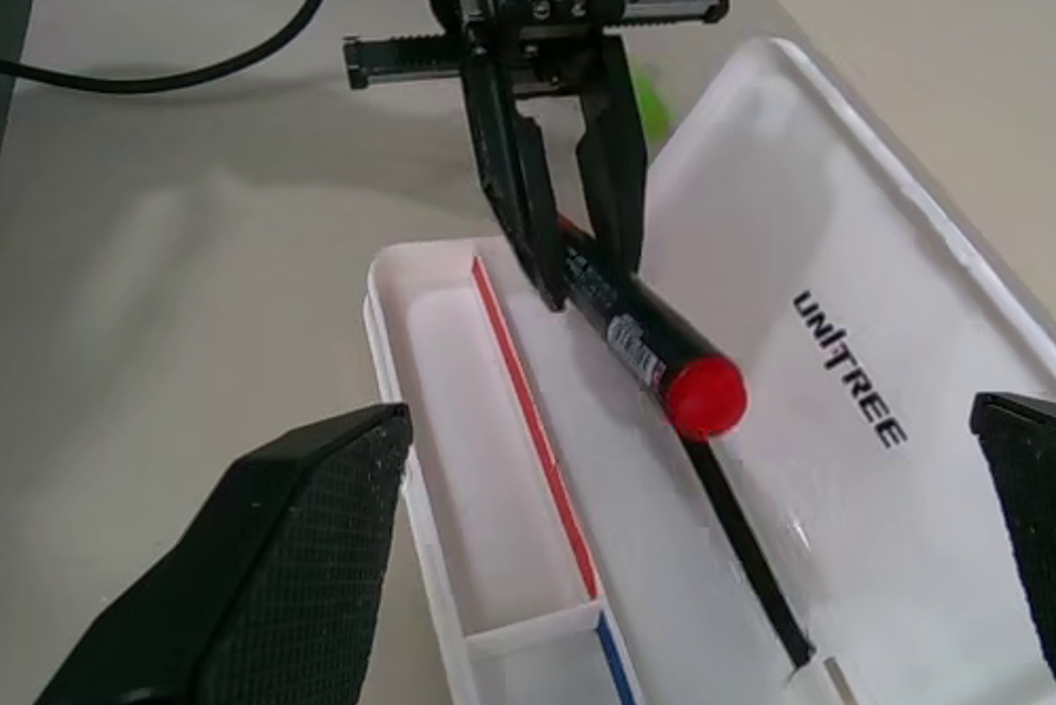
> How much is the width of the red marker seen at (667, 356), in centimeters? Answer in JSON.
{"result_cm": 1.9}
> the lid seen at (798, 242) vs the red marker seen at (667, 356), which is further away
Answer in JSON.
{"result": "lid"}
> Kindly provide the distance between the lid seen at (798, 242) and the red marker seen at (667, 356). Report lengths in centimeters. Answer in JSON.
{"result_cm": 6.8}
